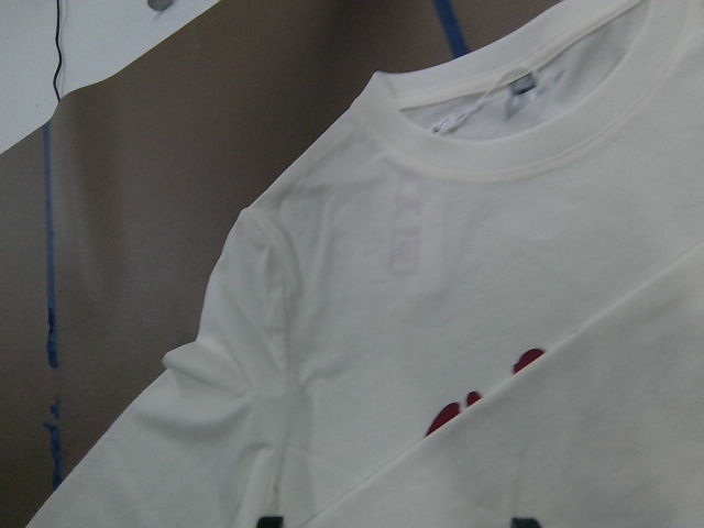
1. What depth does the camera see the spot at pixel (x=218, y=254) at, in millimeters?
Roughly 382 mm.
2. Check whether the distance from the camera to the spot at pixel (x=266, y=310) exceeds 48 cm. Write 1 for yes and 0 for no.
0
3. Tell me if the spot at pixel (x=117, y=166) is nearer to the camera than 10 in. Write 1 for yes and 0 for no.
0
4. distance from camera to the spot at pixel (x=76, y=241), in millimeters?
The depth is 459 mm.
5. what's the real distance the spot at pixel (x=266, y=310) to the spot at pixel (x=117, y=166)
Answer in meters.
Around 0.221 m, point to point.
